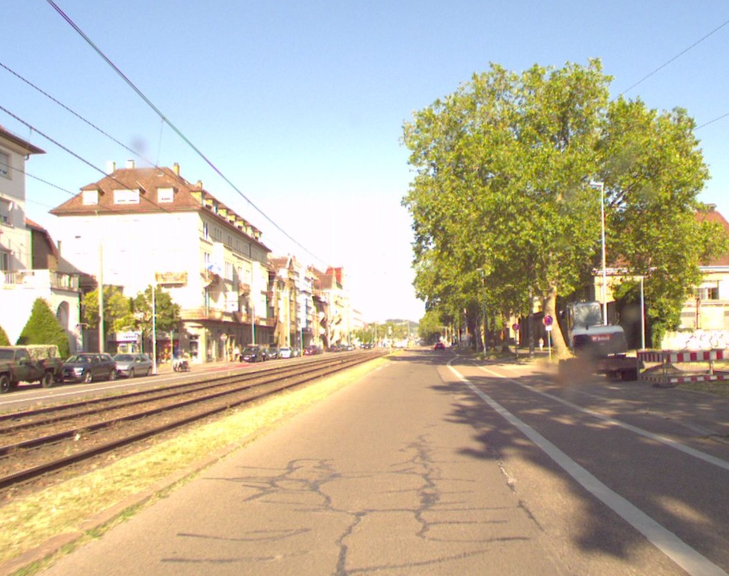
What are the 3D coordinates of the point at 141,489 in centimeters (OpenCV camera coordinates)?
(-224, 203, 693)

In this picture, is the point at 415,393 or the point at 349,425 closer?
the point at 349,425

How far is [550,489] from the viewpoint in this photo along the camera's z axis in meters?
6.82

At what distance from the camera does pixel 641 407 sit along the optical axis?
14.5 meters

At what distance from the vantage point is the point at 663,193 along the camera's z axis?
3299cm

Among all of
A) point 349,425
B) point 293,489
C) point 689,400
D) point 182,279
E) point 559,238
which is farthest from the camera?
point 182,279

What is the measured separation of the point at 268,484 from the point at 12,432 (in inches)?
322

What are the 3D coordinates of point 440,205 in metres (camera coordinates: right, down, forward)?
(4.57, -4.64, 39.34)

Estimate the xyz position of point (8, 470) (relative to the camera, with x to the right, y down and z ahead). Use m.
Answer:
(-4.69, 2.41, 9.17)

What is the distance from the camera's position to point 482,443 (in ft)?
32.5

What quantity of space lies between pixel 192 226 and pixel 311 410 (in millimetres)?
58084

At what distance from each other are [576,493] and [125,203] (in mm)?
70091

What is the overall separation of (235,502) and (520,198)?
28.7m

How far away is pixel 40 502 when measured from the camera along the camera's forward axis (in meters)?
6.51

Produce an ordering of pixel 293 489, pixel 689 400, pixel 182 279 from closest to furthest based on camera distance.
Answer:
pixel 293 489 < pixel 689 400 < pixel 182 279

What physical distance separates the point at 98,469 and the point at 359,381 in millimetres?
18988

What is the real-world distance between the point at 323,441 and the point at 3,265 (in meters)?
45.1

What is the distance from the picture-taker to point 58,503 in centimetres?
644

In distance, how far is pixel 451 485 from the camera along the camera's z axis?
23.0 ft

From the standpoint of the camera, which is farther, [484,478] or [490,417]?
[490,417]

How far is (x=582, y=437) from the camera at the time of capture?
1057 cm

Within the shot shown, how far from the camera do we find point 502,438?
10.4m

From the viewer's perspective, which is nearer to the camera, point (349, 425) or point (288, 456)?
point (288, 456)
